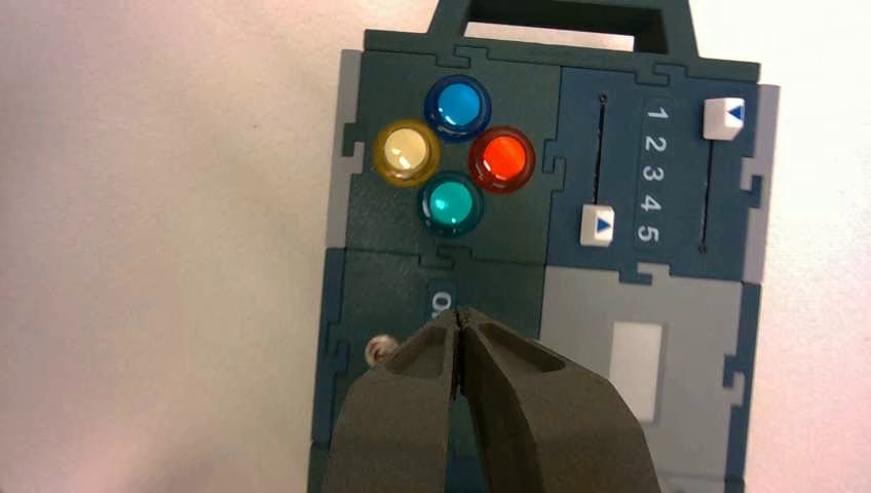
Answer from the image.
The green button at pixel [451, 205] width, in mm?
About 30 mm, judging by the image.

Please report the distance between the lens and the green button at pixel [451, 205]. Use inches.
8 in.

